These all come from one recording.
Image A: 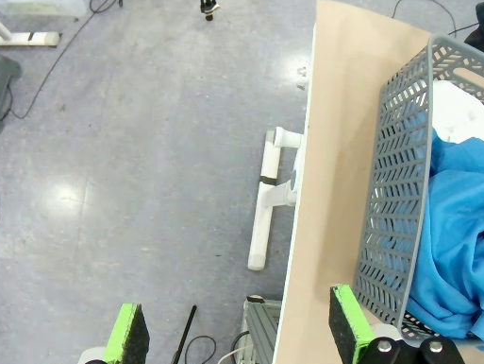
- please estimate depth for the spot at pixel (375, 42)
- approximately 41.0 cm
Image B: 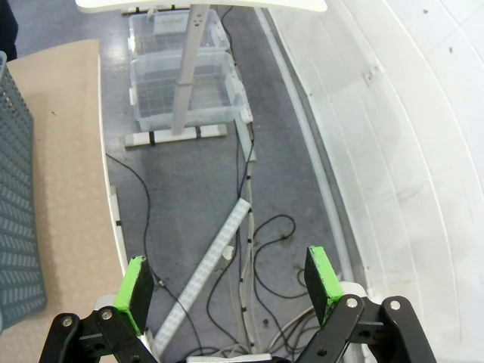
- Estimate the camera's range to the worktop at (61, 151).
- approximately 31.0 cm
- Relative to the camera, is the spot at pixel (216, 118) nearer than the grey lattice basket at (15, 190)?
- no
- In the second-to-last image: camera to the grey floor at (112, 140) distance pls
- approximately 123.8 cm
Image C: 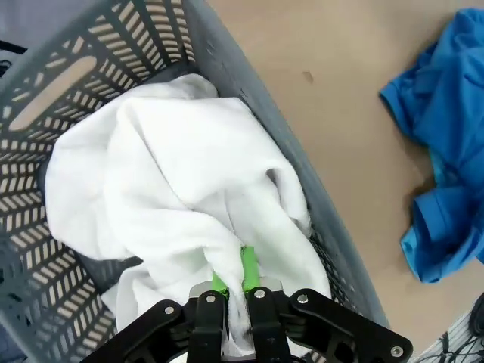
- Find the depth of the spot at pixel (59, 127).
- approximately 19.1 cm
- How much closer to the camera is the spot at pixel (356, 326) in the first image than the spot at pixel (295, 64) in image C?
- 13.4 cm
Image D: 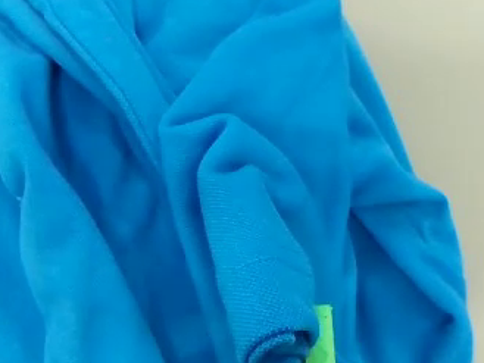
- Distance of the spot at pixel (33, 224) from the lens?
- approximately 15.3 cm
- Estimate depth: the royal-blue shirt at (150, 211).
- approximately 17.0 cm
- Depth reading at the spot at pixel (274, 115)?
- approximately 16.8 cm
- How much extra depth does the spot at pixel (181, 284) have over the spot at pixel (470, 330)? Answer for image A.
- approximately 98.3 cm
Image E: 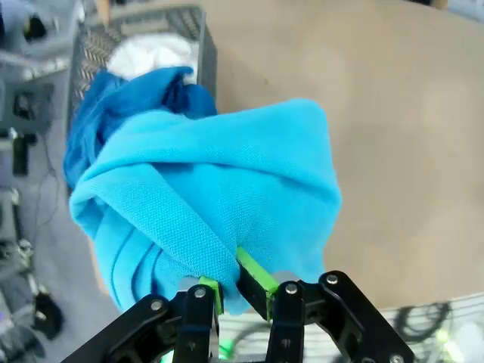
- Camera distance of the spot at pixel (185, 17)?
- approximately 33.0 cm
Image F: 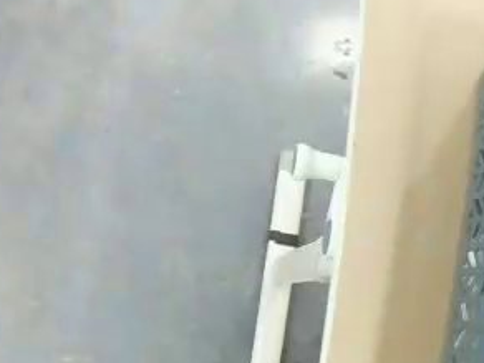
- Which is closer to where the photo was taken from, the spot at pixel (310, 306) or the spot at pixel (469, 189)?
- the spot at pixel (469, 189)
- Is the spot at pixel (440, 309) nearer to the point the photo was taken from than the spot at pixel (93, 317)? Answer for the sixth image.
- yes
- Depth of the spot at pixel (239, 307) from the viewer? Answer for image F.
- approximately 123.8 cm
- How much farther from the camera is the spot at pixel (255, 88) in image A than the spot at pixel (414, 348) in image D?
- 108.5 cm
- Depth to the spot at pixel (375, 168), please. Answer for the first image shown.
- approximately 38.3 cm
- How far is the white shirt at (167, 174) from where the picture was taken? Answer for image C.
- approximately 13.7 cm
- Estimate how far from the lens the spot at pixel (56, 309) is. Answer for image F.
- approximately 120.5 cm
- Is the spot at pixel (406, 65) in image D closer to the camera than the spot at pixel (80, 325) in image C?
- no
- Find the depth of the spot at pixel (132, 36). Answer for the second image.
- approximately 130.5 cm
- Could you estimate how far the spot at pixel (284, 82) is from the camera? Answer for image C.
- approximately 23.8 cm
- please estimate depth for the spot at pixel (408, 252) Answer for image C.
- approximately 25.6 cm
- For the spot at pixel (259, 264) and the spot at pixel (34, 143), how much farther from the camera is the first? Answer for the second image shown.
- approximately 91.8 cm
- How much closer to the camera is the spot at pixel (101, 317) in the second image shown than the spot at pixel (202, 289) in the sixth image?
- 115.7 cm
